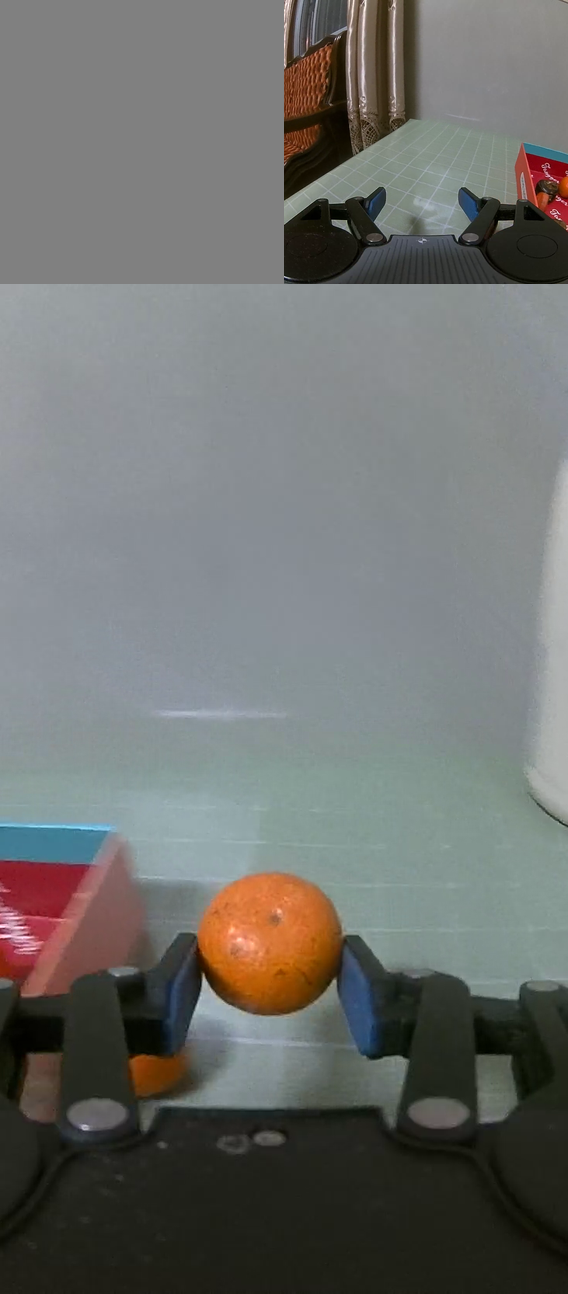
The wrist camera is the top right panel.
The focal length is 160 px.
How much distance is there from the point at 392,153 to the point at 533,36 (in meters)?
0.538

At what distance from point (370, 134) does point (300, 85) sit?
58.0 cm

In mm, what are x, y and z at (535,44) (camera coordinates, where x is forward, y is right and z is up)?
(349, 338, 307)

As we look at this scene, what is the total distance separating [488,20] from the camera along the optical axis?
386 millimetres

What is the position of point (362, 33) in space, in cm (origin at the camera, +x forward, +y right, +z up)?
(41.2, -19.9, 35.4)

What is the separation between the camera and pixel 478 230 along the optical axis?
63mm

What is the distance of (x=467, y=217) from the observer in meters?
0.192

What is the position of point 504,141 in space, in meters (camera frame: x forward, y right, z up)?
(0.419, 0.219, 0.004)

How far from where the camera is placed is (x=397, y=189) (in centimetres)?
23.9

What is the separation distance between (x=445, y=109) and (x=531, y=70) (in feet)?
1.089

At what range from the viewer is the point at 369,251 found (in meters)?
0.049

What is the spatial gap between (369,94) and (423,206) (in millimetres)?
418

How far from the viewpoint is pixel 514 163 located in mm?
319

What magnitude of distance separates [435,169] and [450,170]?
0.027m

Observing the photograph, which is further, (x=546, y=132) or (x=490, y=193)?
(x=546, y=132)

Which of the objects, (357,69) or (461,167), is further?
(357,69)

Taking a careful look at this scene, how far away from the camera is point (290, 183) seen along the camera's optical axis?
0.421 meters

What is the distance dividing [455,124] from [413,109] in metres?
0.176

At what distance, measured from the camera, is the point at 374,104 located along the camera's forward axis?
0.520m

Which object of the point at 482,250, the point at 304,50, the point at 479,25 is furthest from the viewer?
the point at 304,50

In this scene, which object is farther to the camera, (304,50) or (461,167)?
(304,50)

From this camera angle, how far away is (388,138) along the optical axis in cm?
41.4

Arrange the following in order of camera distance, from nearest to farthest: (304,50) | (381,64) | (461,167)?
(461,167) → (381,64) → (304,50)
